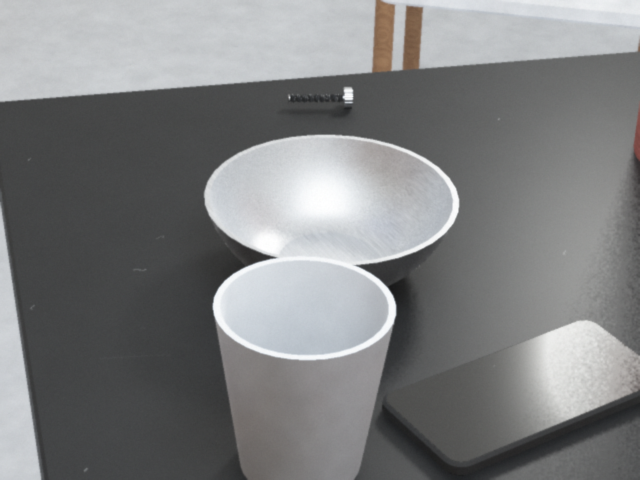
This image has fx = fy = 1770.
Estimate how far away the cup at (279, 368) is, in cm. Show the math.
True span ≈ 7.4 cm
Endpoints: (224, 368), (382, 368)
Span in pixels = 382 − 224 = 158 px
Depth = focal length × true span ÷ span in pixels = 1770 × 7.4 ÷ 158 = 82.9 cm
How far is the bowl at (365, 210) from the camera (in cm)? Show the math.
True span ≈ 14.2 cm
Endpoints: (206, 188), (452, 223)
Span in pixels = √((452 − 206)² + (223 − 188)²) = 248 px
Depth = focal length × true span ÷ span in pixels = 1770 × 14.2 ÷ 248 = 101.3 cm
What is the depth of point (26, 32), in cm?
333.2
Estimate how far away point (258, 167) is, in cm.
105.4
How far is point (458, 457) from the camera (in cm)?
87.3
